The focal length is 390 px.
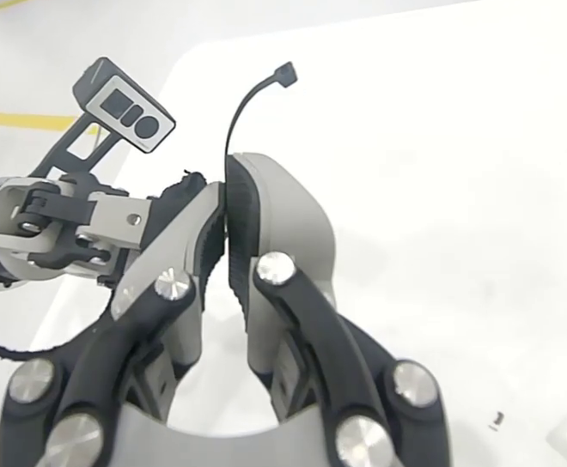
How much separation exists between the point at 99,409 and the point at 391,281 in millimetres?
304

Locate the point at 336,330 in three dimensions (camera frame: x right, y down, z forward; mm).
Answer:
(9, 18, 81)

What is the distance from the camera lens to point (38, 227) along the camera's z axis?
0.547 feet

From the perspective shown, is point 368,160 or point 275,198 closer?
point 275,198

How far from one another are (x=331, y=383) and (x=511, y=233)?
304 millimetres

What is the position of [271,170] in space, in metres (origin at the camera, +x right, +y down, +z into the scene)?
(-0.005, -0.020, 0.113)

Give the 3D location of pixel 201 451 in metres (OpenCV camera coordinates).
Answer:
(-0.013, 0.033, 0.063)

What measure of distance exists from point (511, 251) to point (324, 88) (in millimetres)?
258

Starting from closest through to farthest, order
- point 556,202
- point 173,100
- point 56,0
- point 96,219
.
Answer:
point 96,219 → point 556,202 → point 173,100 → point 56,0

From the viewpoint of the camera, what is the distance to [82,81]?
227 millimetres

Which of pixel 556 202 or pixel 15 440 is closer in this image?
pixel 15 440

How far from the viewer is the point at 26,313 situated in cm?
152.7

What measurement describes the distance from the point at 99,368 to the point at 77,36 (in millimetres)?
3110

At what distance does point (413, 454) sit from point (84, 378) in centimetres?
5.6

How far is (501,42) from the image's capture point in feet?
1.28

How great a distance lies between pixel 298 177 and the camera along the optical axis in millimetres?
419

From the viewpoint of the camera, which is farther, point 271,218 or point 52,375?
point 271,218

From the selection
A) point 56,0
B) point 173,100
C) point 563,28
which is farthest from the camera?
point 56,0

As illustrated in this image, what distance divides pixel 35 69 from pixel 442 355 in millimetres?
3194

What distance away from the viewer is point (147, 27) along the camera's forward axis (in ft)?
6.67

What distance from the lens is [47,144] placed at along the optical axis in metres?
1.98

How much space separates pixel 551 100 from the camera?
35.3 cm

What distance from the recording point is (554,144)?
13.36 inches
